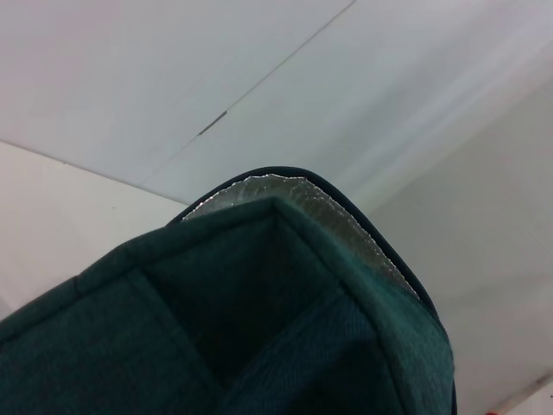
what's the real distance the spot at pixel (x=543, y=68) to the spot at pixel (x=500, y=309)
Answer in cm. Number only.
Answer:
67.5
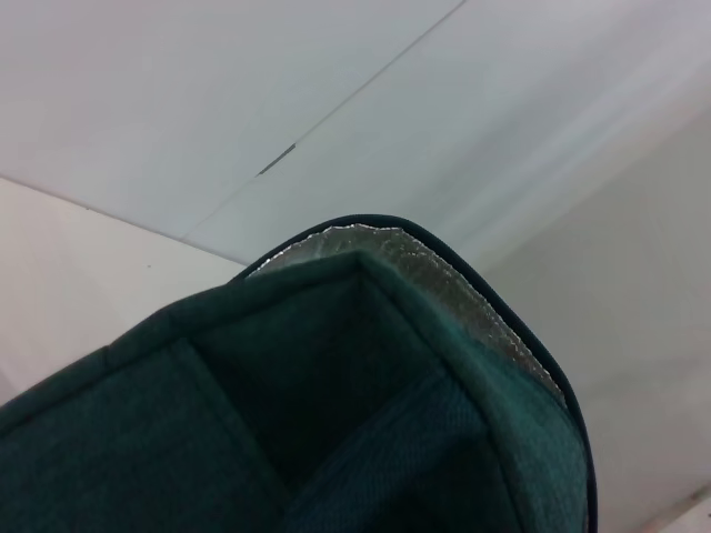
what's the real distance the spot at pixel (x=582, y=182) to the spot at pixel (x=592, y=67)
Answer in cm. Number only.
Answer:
53.7
